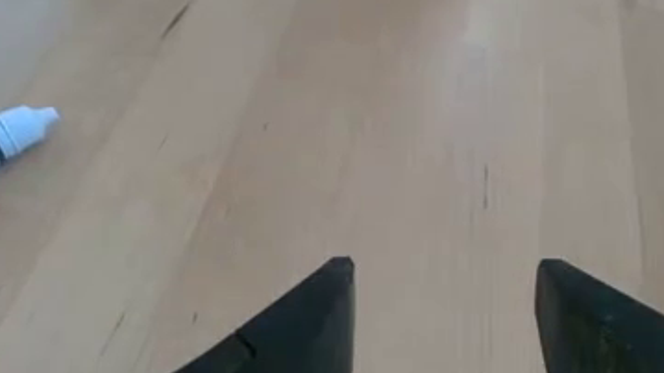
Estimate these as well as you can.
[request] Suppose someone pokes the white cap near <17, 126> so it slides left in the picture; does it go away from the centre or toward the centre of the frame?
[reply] away from the centre
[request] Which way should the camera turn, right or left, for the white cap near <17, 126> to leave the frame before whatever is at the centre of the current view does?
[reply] right
